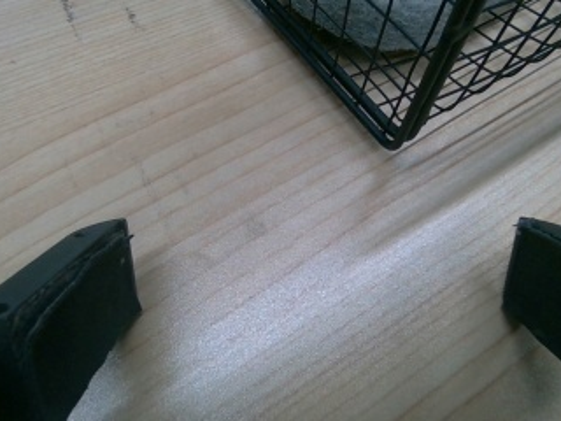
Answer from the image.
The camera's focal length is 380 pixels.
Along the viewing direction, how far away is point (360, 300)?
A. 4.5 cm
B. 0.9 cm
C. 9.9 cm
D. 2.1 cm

C

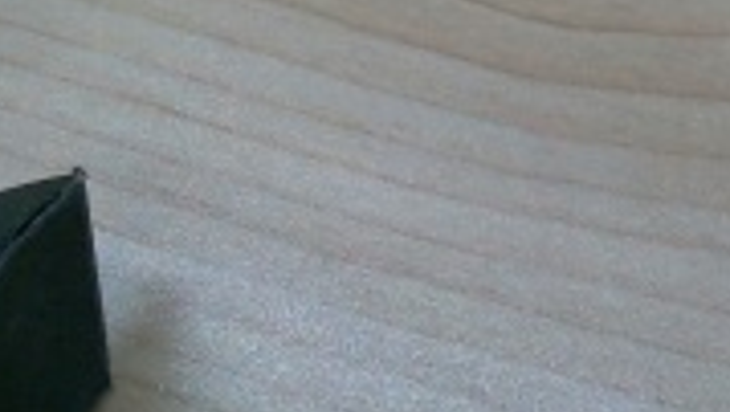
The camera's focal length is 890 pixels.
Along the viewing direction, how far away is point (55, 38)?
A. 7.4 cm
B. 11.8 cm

B

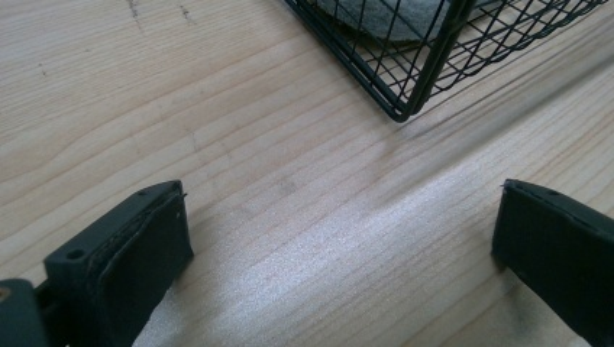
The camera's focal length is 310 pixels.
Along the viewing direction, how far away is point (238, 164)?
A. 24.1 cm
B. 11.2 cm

B

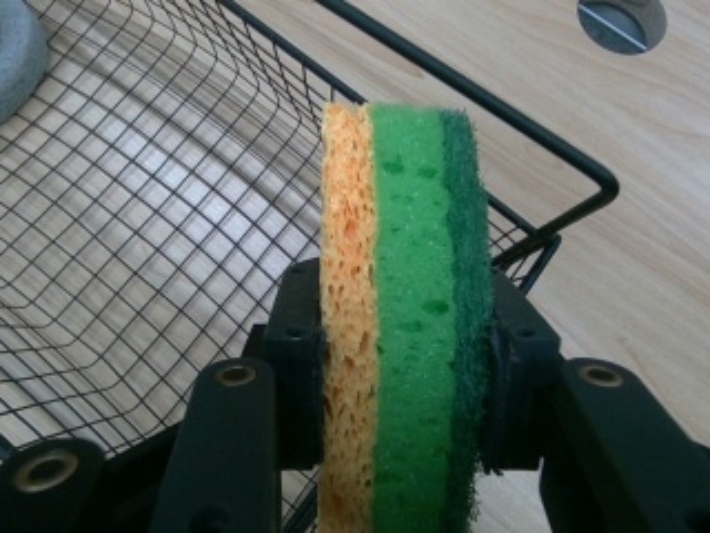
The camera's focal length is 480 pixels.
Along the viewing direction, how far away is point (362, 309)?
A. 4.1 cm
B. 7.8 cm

B

